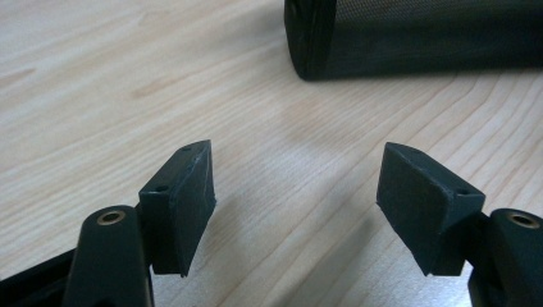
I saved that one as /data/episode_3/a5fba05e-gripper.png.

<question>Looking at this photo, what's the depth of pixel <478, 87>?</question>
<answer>0.145 m</answer>
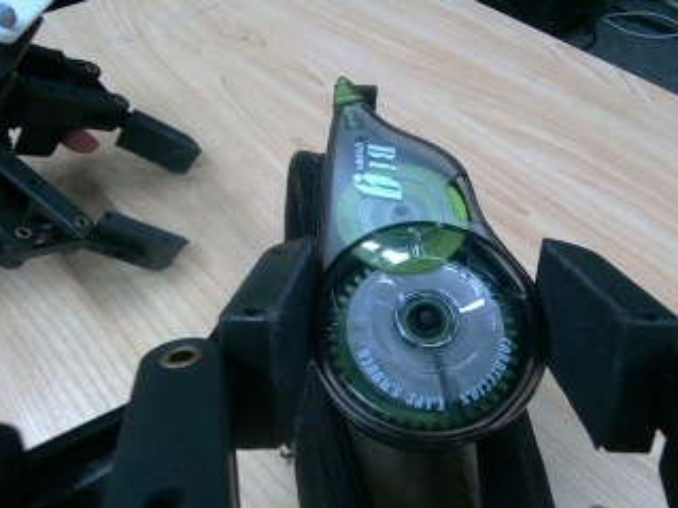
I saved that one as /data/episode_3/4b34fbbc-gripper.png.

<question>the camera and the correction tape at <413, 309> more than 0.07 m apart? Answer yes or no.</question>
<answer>Yes</answer>
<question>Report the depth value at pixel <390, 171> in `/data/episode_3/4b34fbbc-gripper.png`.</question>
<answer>0.108 m</answer>
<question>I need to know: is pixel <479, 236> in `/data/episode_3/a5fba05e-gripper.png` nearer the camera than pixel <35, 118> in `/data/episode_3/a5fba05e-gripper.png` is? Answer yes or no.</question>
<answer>Yes</answer>
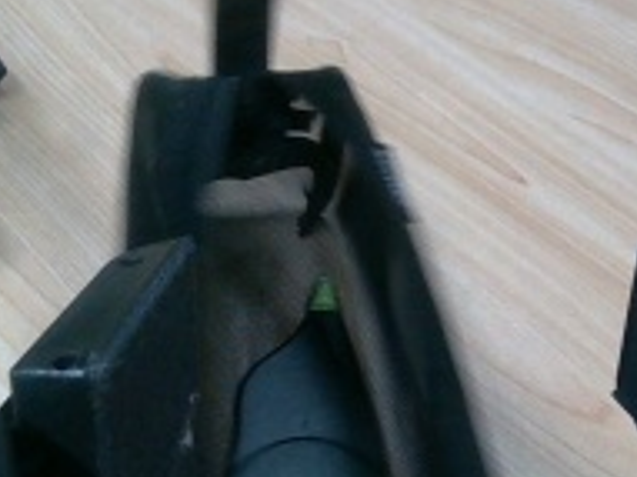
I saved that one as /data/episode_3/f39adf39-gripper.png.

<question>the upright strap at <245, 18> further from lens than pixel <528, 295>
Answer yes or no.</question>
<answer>No</answer>
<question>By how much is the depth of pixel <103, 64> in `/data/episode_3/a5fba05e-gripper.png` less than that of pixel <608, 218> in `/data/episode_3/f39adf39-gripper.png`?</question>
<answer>0.110 m</answer>
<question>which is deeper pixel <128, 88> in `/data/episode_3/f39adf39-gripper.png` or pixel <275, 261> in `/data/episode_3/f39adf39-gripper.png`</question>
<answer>Pixel <128, 88> in `/data/episode_3/f39adf39-gripper.png`</answer>
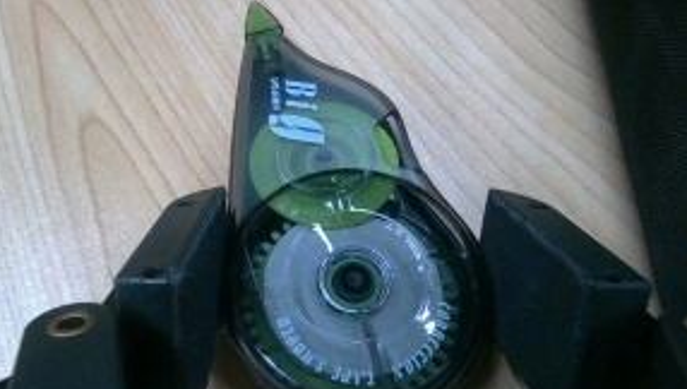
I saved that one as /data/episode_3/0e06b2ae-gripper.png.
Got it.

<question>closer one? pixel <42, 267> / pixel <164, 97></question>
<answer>Pixel <42, 267></answer>
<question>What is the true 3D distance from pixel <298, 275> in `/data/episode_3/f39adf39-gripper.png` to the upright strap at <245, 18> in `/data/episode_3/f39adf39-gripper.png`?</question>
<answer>0.083 m</answer>
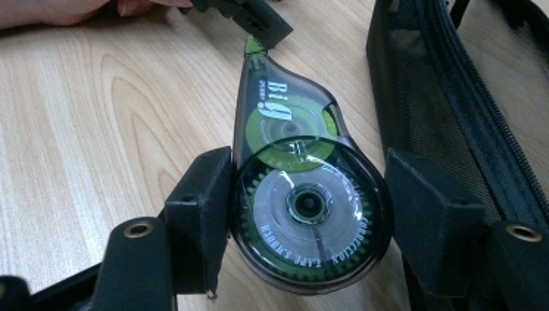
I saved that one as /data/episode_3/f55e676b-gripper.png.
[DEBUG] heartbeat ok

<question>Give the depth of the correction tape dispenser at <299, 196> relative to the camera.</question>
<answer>0.090 m</answer>
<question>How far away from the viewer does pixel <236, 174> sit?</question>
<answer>0.095 m</answer>
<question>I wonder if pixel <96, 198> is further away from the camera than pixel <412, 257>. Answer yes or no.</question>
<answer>Yes</answer>
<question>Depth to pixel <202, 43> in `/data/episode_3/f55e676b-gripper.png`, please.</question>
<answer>0.250 m</answer>
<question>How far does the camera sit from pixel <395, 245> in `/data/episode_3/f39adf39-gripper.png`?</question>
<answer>0.155 m</answer>
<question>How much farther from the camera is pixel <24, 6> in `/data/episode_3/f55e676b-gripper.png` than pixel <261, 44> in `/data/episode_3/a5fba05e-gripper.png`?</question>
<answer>0.064 m</answer>
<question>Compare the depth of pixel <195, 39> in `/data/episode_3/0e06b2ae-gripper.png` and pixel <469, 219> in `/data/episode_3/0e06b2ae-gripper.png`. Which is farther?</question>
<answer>Pixel <195, 39> in `/data/episode_3/0e06b2ae-gripper.png`</answer>
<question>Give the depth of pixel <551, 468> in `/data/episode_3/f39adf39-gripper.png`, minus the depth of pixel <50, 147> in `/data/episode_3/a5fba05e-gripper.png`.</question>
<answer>0.077 m</answer>
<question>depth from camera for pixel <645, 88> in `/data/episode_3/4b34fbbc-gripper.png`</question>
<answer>0.339 m</answer>
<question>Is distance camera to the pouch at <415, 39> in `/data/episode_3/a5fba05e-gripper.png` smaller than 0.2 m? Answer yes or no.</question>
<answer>Yes</answer>
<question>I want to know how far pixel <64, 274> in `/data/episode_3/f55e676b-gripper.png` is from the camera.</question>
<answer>0.146 m</answer>
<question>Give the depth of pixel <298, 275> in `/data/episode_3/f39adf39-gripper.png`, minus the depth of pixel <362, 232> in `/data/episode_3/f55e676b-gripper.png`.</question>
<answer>0.149 m</answer>
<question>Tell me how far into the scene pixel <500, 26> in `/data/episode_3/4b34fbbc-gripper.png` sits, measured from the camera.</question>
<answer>0.397 m</answer>
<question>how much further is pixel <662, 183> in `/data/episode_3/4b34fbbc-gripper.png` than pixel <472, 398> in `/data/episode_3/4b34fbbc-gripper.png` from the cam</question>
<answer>0.193 m</answer>
